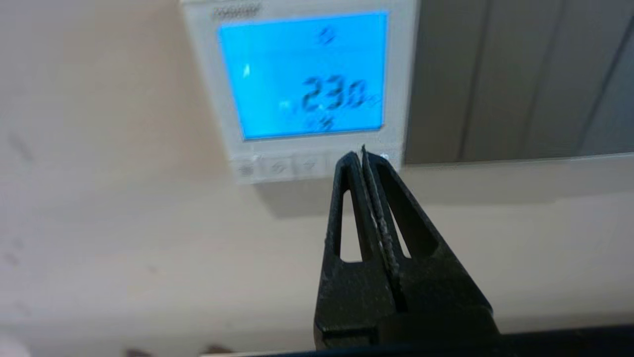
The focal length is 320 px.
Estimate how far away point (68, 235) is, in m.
0.210
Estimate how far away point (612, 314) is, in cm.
26.7
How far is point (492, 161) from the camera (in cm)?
15.7
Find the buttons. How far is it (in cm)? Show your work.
Position in the image: (277, 167)
Edge pixels: (262, 169), (292, 167)
Apparent size = sqrt((292 - 262)^2 + (169 - 167)^2) = 30 px
Real size ≈ 1.4 cm
Depth = focal length * real size / apparent size = 320 * 1.4 / 30 = 14.9 cm
